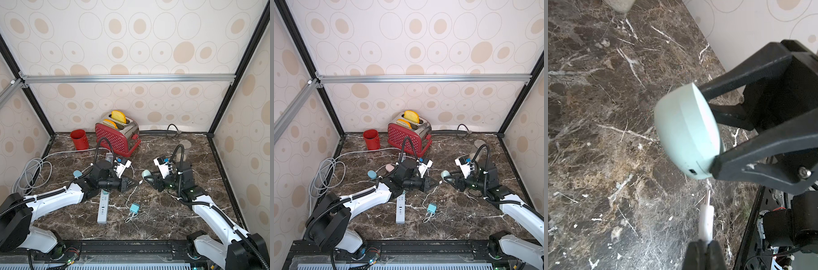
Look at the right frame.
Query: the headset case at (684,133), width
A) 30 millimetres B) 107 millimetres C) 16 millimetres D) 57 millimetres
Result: A
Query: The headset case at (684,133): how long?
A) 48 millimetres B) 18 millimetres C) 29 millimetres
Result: A
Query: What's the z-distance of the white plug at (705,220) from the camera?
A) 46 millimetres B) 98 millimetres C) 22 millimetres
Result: B
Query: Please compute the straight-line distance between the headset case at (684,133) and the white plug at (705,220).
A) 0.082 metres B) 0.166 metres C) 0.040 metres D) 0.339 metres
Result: C
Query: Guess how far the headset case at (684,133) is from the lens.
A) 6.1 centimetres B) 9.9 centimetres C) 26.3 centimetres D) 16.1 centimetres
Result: B
